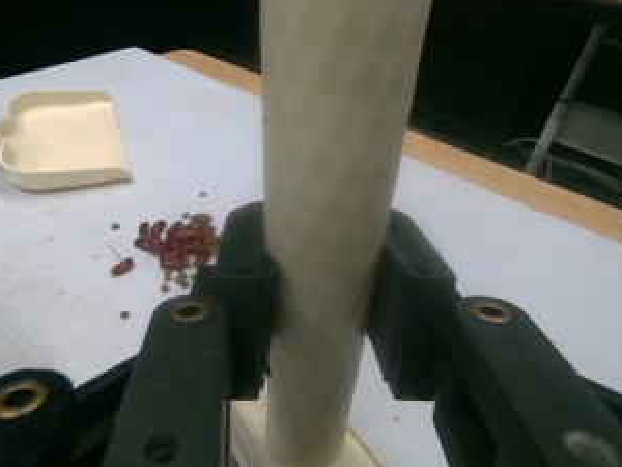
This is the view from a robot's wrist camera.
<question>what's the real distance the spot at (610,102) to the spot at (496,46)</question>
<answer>0.428 m</answer>
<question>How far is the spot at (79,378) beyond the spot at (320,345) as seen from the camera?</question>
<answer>0.144 m</answer>
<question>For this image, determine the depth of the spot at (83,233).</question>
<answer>0.328 m</answer>
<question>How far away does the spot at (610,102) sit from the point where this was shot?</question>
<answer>1.451 m</answer>
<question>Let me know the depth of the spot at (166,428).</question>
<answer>0.049 m</answer>
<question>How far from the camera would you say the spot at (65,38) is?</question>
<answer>1.130 m</answer>
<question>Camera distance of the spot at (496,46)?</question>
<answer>1.663 m</answer>
